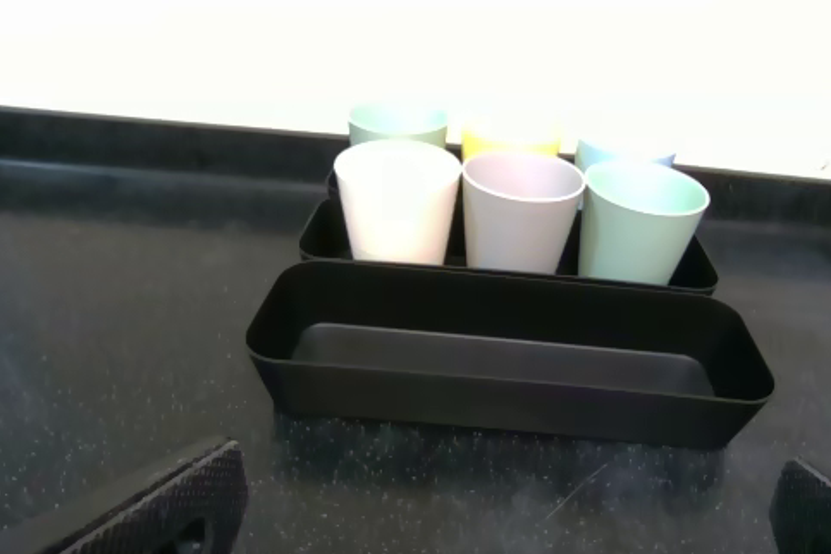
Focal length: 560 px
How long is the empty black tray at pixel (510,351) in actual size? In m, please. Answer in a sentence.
The true length of the empty black tray at pixel (510,351), not its pixel size, is 0.285 meters.
